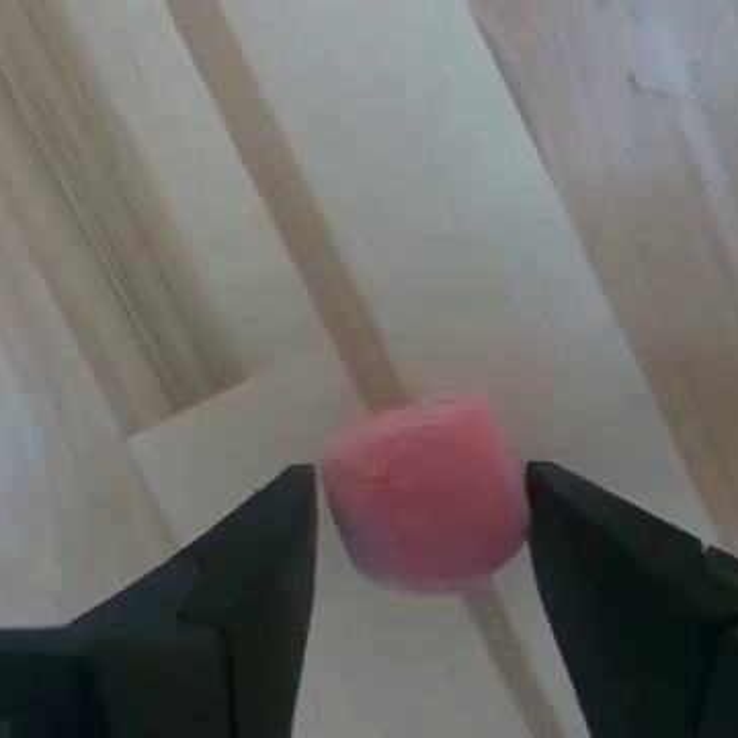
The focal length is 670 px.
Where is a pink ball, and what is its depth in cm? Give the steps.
Location: (419, 470)
Endpoints: (397, 411), (460, 588)
Size in pixels = √((460 − 397)² + (588 − 411)²) = 188 px
True size ≈ 2.9 cm
Depth = focal length × true size ÷ size in pixels = 670 × 2.9 ÷ 188 = 10.3 cm
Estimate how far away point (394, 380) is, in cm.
11.8
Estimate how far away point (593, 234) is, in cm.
10.7
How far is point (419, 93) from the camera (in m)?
0.11
